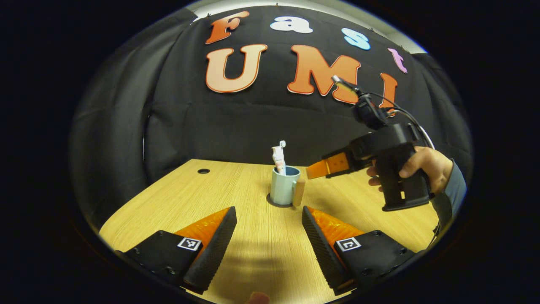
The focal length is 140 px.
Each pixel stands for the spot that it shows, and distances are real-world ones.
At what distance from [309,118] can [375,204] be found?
0.548 m

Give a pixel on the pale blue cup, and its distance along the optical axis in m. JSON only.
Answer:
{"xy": [283, 188], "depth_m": 0.395}

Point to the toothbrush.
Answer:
(282, 144)

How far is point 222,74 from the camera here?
1.742 feet

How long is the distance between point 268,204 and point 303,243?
0.194 m

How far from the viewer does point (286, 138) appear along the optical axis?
666mm

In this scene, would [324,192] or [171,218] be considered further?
[324,192]

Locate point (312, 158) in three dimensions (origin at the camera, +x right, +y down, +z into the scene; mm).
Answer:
(238, 23, 712)

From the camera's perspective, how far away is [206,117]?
0.619 m

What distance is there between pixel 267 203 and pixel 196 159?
54.3cm

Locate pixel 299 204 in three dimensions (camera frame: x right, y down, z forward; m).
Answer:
(0.090, 0.168, 0.370)

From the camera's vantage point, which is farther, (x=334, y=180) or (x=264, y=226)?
(x=334, y=180)

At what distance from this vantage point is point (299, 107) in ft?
1.976

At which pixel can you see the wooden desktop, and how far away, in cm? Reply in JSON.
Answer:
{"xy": [177, 198], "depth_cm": 36.6}

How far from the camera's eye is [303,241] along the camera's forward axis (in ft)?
0.853

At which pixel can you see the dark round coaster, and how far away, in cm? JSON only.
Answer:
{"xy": [271, 202], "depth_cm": 42.8}

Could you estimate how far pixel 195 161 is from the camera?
70.3 cm

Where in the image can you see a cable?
(405, 112)

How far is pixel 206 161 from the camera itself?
712 millimetres

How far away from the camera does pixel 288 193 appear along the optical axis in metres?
0.400

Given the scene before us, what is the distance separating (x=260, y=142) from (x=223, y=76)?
0.437m

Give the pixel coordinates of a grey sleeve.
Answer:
(455, 185)

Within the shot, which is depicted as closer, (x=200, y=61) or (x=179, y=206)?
(x=179, y=206)
